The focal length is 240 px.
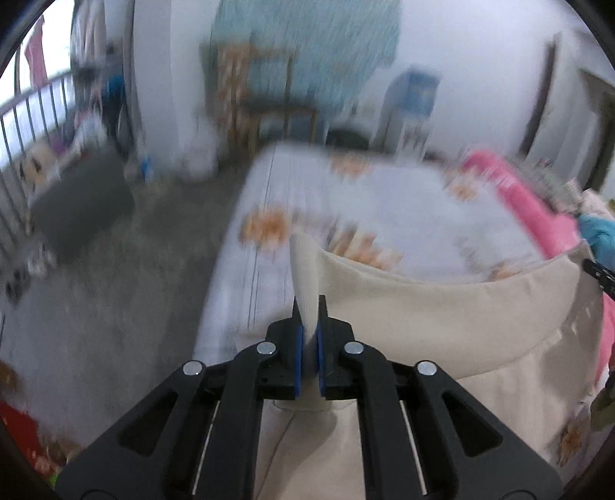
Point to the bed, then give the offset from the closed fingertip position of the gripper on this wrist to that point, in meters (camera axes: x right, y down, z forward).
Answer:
[384, 200], offset (0.131, -0.113, 0.260)

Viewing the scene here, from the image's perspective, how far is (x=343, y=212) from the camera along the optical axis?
13.94 inches

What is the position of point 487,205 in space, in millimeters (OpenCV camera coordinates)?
(412, -94, 428)

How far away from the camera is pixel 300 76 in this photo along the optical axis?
54.90 inches

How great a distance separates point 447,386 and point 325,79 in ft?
6.049

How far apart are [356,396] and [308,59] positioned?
1.847m

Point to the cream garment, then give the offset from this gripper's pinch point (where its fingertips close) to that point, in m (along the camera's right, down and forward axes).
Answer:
[442, 315], offset (0.112, 0.024, 0.039)

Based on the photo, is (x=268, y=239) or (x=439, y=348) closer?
(x=439, y=348)

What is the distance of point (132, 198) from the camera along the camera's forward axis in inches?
38.87

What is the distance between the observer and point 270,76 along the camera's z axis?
138.0 centimetres

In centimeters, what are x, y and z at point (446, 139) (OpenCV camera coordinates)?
(117.9, -91.2, 163.8)

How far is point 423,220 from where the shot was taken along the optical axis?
36.2 cm

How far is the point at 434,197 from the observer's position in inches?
16.72

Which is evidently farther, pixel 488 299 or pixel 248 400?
pixel 488 299

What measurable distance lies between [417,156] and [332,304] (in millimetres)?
1816

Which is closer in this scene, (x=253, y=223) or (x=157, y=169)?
(x=253, y=223)

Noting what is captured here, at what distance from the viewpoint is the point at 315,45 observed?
1.224 m

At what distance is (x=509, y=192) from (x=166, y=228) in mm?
1312

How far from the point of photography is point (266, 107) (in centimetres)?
100.7
